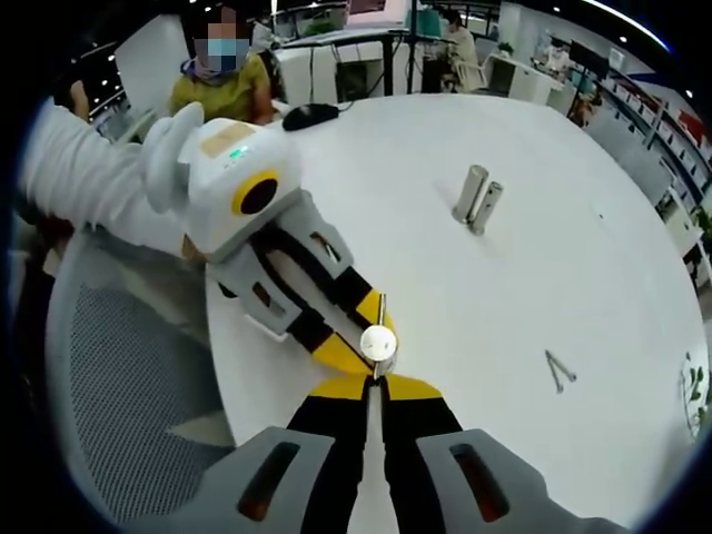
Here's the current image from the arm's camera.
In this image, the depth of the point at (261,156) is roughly 3.5 in.
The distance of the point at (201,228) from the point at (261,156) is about 1.7 in.
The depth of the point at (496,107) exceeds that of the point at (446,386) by 11.5 in.
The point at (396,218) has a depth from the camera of 9.6 in.
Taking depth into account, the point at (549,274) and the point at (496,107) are 21.1 in apart.
